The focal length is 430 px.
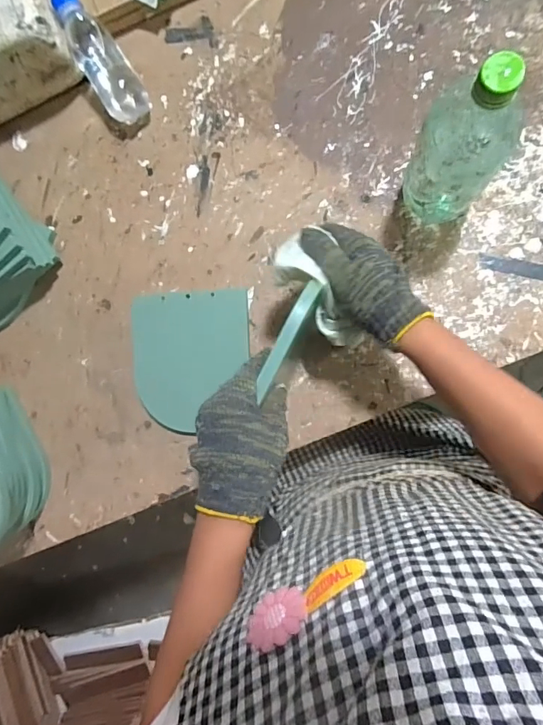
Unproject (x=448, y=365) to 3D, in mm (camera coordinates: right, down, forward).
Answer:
(152, 3, 372)

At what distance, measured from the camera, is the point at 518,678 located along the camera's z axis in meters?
0.16

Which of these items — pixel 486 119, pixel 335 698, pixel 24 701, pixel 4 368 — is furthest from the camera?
pixel 24 701

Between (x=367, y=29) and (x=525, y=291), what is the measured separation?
0.37m

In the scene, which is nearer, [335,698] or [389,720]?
[389,720]

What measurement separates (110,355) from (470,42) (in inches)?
22.84

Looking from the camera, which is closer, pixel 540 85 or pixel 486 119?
pixel 486 119

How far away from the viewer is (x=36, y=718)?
1355 mm

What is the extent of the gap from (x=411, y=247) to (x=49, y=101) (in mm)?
498

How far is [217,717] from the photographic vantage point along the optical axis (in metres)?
0.22

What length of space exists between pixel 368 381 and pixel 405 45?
40.4 centimetres

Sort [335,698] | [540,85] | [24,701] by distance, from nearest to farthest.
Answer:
[335,698] → [540,85] → [24,701]

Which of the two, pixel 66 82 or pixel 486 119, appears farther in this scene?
pixel 66 82

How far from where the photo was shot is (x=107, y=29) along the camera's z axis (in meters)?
0.53

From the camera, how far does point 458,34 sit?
513 millimetres

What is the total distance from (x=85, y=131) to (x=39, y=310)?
241 mm

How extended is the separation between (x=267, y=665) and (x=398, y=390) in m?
0.34

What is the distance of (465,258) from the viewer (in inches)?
19.82

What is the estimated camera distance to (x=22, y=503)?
531 mm

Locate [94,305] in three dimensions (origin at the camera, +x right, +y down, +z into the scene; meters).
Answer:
(-0.232, -0.075, 0.571)

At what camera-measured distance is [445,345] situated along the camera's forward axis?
1.241 ft

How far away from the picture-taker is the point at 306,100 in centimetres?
53.3

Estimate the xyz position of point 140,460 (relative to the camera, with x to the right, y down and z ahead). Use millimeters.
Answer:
(-169, 127, 563)
